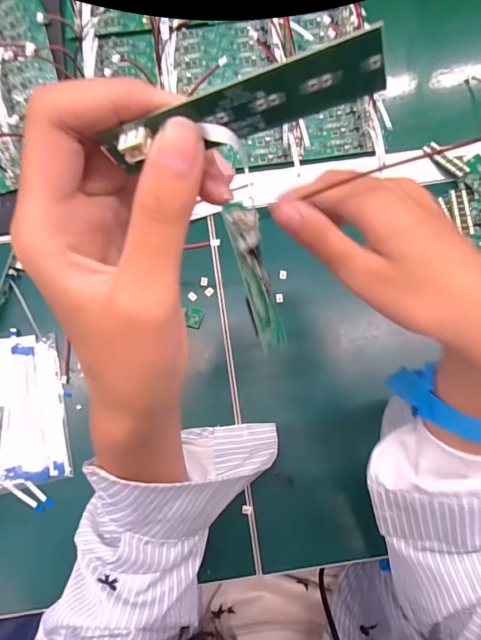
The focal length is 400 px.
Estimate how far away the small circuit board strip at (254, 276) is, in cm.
21.9
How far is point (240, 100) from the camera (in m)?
0.11
